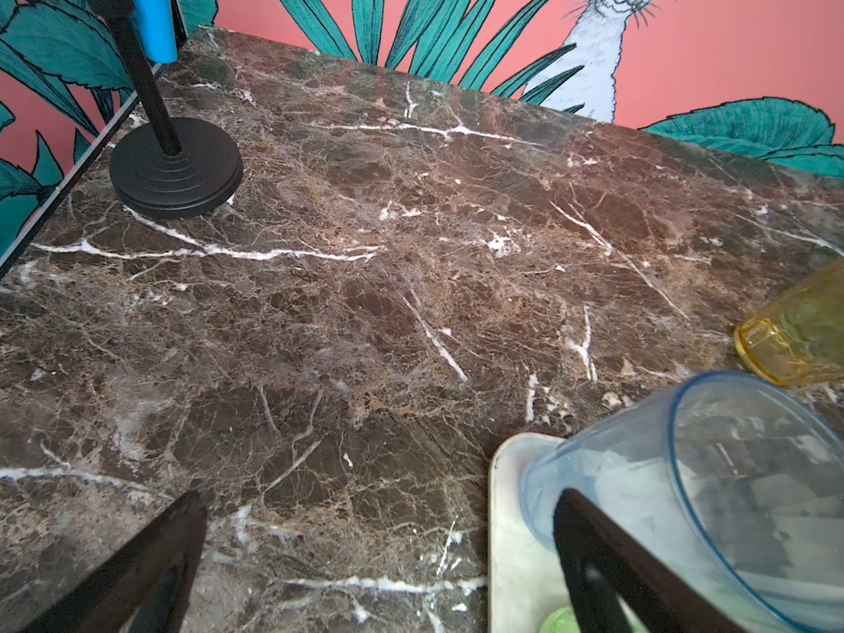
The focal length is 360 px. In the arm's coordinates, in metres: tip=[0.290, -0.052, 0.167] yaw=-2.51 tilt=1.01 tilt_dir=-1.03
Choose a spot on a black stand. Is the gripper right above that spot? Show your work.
Black stand: at (177, 163)
Going straight down, the gripper lands at: (336, 524)
Error right in the picture ≈ -0.158 m
Error up in the picture ≈ 0.265 m
Picture right, in the arm's axes = (cos(yaw), sin(yaw)) = (cos(-2.51), sin(-2.51)) = (-0.807, -0.590)
Picture up, in the arm's axes = (-sin(yaw), cos(yaw)) = (0.590, -0.807)
Move = error right * picture right + error up * picture up = -0.158 * (-0.807, -0.590) + 0.265 * (0.590, -0.807) = (0.284, -0.121) m
New position = tip + move = (0.290, -0.052) + (0.284, -0.121) = (0.574, -0.173) m
Length of the move = sqrt(0.284^2 + (-0.121)^2) = 0.309 m
Lined up (within 0.02 m)? 0.309 >= 0.02, so no
